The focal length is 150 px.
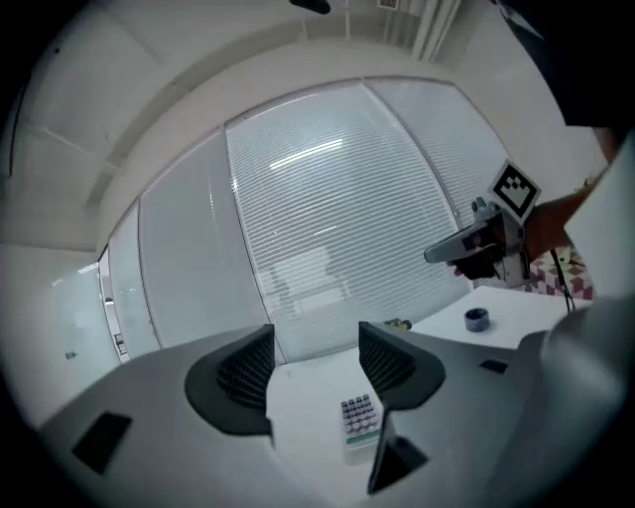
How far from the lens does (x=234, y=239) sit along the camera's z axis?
2.305 ft

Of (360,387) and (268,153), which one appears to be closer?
(360,387)

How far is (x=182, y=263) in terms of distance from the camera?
72.7 cm

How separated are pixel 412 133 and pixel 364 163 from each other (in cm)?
40.5

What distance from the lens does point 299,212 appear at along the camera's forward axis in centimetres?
68.3

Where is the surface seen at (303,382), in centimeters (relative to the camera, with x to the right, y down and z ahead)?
(-6.5, 56.3, 52.7)

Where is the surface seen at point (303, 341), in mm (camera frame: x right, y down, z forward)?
(-70, 420, 643)

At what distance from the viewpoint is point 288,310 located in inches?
25.93

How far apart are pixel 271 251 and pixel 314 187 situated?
0.37 m

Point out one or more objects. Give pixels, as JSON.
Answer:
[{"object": "calculator", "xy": [359, 416]}]

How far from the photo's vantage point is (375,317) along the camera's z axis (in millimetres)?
622

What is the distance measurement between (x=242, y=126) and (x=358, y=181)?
849mm

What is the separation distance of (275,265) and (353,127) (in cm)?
86.2

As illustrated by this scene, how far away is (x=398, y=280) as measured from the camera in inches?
24.61

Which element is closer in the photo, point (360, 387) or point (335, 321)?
point (360, 387)

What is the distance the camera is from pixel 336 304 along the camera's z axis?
64.4cm

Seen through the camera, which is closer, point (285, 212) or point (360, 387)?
point (360, 387)

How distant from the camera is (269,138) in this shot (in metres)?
0.72
